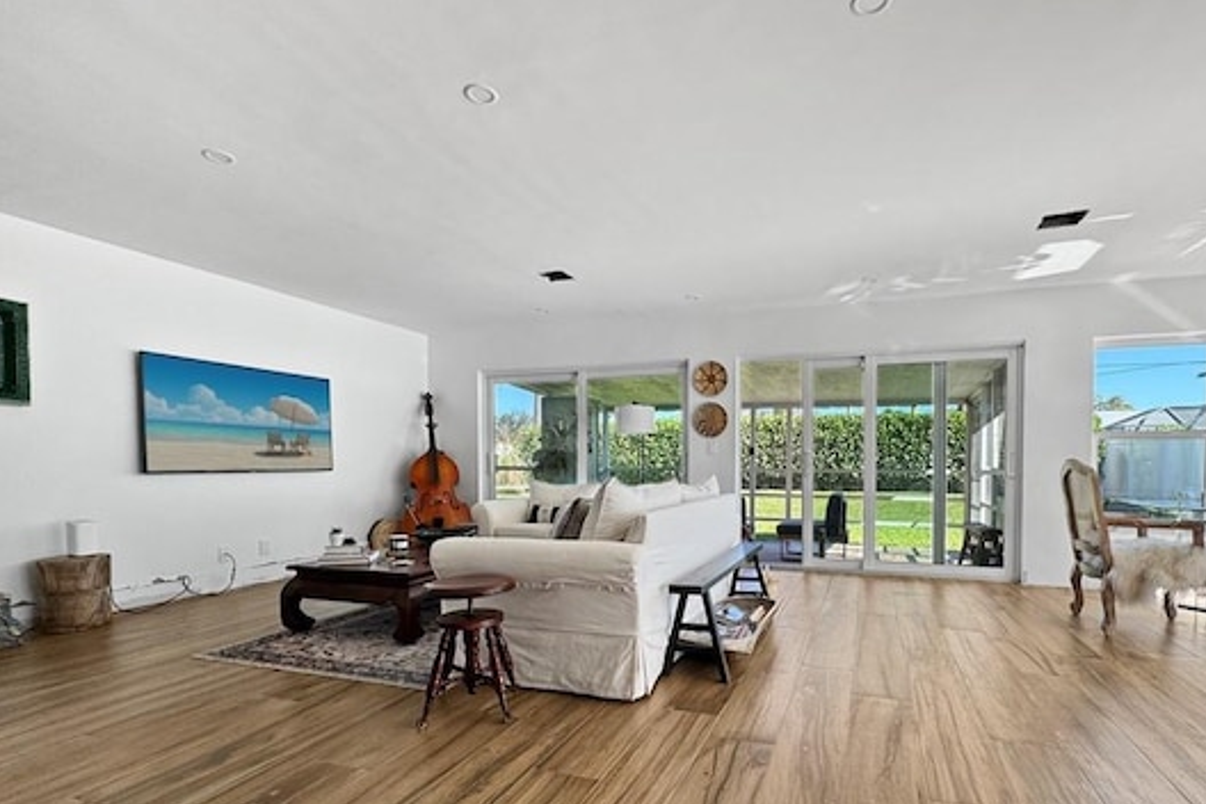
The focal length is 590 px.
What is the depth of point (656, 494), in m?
3.379
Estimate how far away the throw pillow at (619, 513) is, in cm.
293.0
